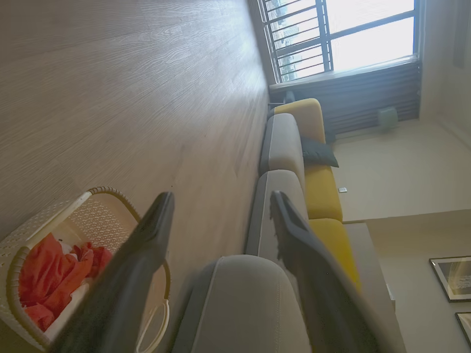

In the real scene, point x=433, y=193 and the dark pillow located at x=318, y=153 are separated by 1.18 meters, point to point.
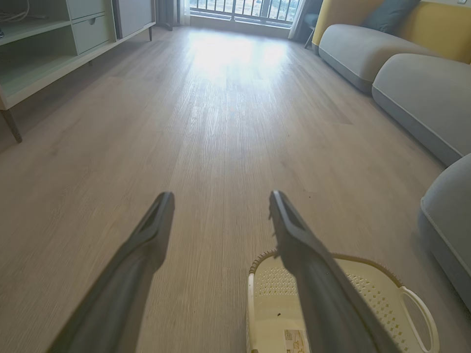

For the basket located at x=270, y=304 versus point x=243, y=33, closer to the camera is the basket located at x=270, y=304.
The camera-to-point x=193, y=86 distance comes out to 1.52 meters.
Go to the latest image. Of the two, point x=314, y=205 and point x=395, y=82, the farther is point x=395, y=82.
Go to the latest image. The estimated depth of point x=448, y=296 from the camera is 0.61 meters.
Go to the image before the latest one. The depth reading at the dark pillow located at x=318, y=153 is 2.75 meters.
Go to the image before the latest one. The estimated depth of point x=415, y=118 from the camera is 3.43 meters.
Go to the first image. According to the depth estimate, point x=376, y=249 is 2.47 meters from the camera.
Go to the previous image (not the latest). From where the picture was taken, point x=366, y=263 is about 1.95 meters away.
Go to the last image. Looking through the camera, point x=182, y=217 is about 0.71 meters away.
